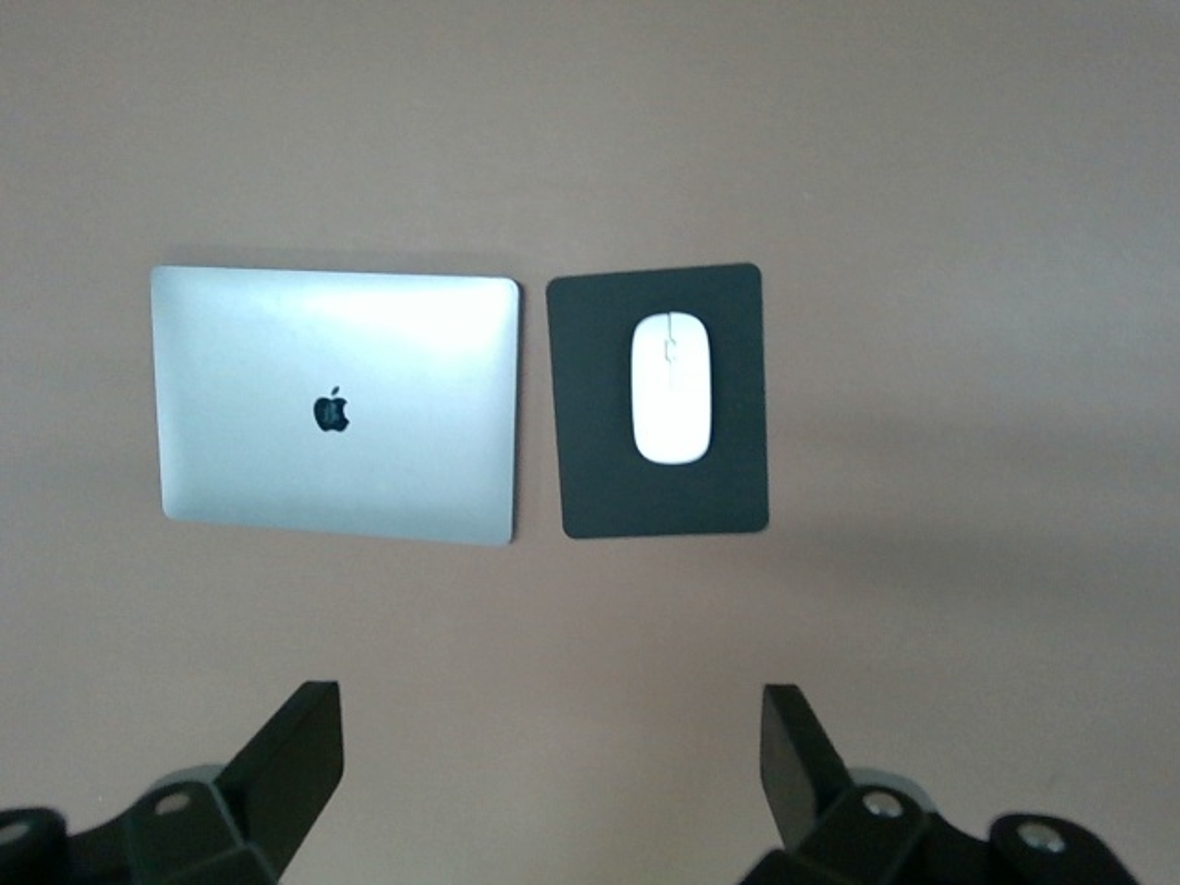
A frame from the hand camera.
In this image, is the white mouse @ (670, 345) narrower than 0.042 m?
Nope.

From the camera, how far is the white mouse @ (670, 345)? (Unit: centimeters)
53.0 cm.

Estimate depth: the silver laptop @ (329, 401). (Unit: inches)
22.6 in.

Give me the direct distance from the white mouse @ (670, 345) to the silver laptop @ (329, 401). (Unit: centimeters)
27.6 cm.

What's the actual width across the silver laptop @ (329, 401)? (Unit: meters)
0.208 m.

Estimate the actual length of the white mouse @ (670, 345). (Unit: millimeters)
113 mm.

